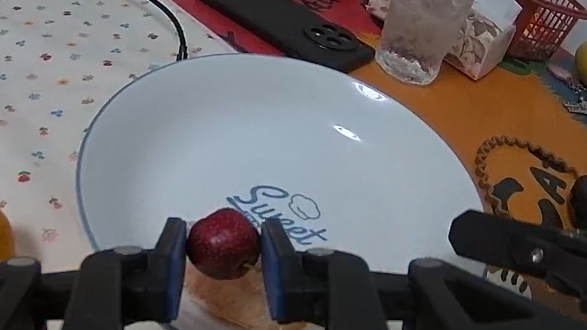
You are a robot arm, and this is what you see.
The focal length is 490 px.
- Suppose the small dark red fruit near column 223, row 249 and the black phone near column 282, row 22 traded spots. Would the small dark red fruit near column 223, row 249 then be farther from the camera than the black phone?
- yes
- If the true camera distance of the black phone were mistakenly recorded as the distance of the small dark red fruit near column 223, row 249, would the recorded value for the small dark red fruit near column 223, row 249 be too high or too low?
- too high
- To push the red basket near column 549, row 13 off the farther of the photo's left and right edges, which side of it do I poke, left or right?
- right
